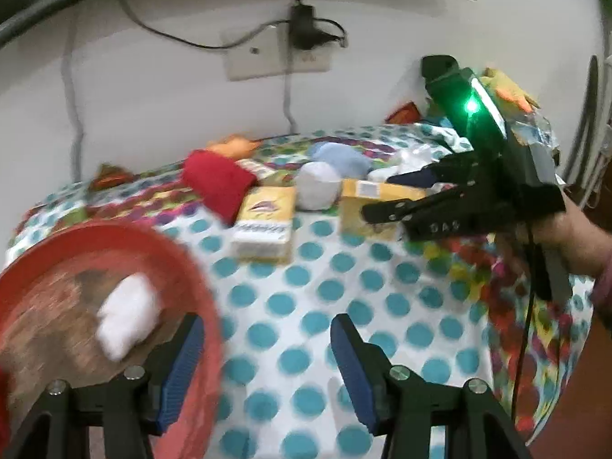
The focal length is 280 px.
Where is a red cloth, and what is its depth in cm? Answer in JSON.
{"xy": [221, 182], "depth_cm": 29.6}
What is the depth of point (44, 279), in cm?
26.6
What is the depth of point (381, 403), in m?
0.065
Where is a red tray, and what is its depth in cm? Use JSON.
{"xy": [169, 266], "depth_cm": 25.6}
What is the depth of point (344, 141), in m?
0.439
